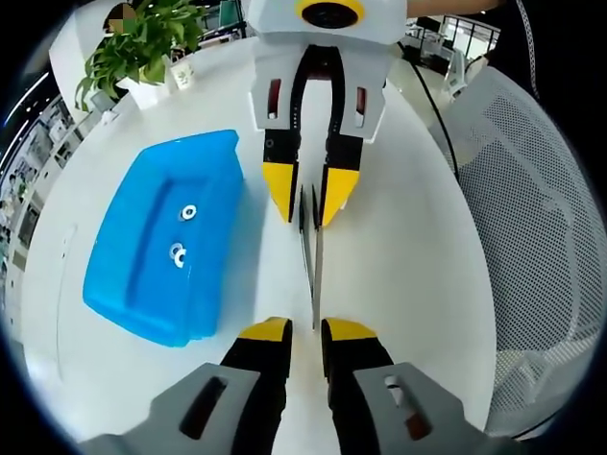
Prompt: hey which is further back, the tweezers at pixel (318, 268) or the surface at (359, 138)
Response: The tweezers at pixel (318, 268)

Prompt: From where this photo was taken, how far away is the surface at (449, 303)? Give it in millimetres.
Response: 128 mm

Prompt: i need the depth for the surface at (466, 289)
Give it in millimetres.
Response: 132 mm

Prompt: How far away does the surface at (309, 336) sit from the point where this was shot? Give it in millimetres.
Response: 125 mm

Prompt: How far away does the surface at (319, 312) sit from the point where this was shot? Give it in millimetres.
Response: 134 mm

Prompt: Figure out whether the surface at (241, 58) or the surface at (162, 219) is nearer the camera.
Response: The surface at (162, 219)

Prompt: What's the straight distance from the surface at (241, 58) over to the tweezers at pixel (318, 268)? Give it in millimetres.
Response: 755 mm

